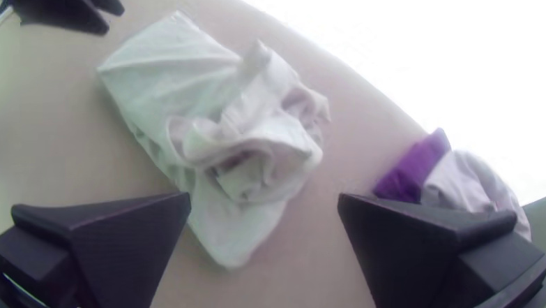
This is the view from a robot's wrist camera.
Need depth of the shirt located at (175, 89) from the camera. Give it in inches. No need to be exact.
The camera is 8 inches from the shirt located at (175, 89).

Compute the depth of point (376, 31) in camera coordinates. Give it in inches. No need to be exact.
That's 19 inches.

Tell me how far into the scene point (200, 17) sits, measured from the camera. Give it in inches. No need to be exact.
Estimated at 13 inches.

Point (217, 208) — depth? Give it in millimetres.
About 220 millimetres.

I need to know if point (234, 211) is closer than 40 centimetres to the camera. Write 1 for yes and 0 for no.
1

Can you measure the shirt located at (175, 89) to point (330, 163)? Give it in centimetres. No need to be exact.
My estimate is 20 centimetres.

